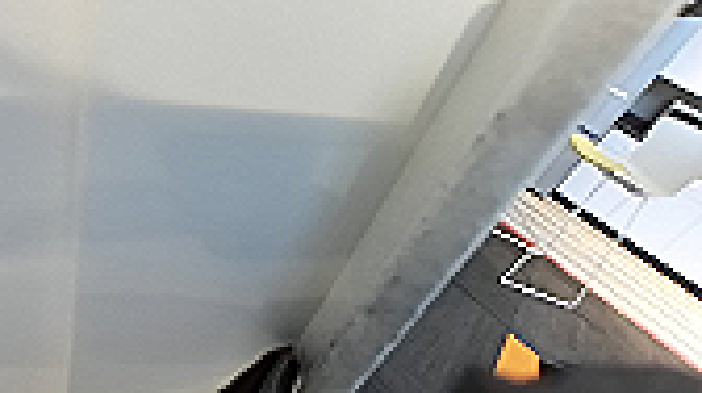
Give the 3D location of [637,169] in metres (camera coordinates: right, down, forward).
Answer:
(1.358, -0.173, 1.735)

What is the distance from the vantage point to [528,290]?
2.152 metres

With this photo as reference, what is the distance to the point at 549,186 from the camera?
3.404 m

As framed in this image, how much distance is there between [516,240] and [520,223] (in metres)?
0.276

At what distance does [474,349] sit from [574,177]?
2573 mm

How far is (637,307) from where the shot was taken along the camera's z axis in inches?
102.08

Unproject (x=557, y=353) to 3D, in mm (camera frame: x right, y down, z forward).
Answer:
(1025, 710, 1803)

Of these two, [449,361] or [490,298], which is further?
[490,298]

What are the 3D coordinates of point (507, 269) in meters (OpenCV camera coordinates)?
(0.973, 0.380, 2.249)

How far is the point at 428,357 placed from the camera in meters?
1.434

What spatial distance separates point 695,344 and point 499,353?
190.0 cm

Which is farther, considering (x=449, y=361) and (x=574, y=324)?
(x=574, y=324)

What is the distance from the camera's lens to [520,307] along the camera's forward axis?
77.82 inches

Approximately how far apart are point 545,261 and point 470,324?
1.200 meters

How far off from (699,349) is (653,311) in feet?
1.026

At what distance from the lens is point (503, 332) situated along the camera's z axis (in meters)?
1.746

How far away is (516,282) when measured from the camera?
2.166 metres

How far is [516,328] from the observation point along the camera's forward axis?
181.5 centimetres

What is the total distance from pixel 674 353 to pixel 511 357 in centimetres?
155.8

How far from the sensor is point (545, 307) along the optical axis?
209.0 cm
